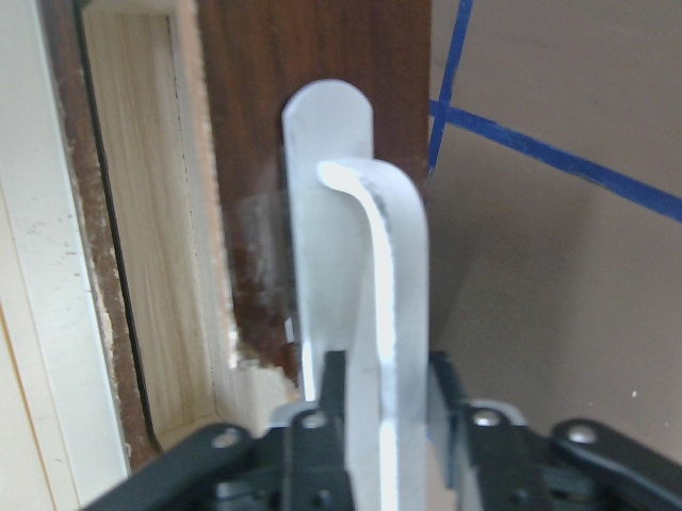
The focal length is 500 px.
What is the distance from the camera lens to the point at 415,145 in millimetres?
152

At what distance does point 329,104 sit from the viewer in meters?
0.14

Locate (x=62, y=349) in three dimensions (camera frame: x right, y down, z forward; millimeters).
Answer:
(-143, 48, 248)

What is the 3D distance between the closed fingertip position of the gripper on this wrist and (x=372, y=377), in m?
0.004

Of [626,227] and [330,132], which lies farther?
[626,227]

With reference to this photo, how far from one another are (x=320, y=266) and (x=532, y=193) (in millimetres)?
174

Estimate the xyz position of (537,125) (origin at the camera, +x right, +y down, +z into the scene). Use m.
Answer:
(0.098, -0.067, 0.260)

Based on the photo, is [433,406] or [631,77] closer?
[433,406]

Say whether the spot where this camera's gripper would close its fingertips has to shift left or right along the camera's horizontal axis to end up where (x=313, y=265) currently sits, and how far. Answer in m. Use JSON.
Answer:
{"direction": "left", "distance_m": 0.021}

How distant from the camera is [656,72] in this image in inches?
8.26

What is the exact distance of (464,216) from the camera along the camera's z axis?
31.3cm

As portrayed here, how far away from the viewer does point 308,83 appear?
13.3cm

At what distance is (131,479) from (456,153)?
10.33 inches

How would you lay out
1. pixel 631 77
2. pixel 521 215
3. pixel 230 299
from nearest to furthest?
pixel 230 299, pixel 631 77, pixel 521 215

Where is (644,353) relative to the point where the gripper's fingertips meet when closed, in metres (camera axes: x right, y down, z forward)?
(0.131, 0.010, 0.080)

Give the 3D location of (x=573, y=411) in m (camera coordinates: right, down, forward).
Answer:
(0.126, 0.088, 0.279)

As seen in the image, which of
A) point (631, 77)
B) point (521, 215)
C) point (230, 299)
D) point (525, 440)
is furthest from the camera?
point (521, 215)

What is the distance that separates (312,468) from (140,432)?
22.8 cm

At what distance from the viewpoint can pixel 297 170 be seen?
0.13 meters

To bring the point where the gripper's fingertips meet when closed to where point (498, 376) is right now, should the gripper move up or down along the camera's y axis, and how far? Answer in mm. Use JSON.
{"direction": "down", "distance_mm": 40}

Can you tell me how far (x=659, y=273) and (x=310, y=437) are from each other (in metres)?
0.20

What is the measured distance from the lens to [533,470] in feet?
0.28

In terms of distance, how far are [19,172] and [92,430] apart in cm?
13.9

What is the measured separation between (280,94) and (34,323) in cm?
18.7

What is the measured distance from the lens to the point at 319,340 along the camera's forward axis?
145 mm

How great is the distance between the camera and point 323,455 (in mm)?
91

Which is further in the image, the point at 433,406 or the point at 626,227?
the point at 626,227
